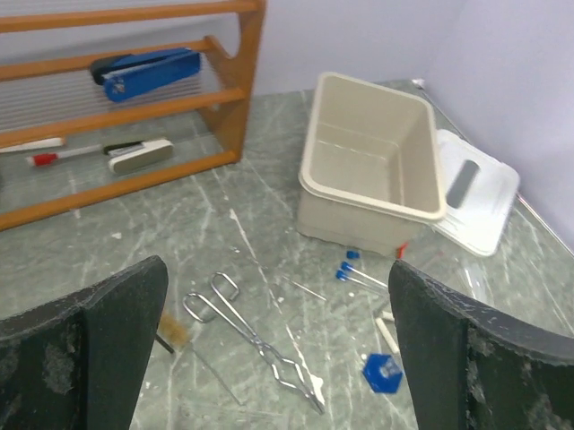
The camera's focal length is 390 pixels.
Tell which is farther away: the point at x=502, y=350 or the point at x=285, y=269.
The point at x=285, y=269
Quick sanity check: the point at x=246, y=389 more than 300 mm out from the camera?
Yep
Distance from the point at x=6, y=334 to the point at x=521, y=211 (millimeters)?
905 mm
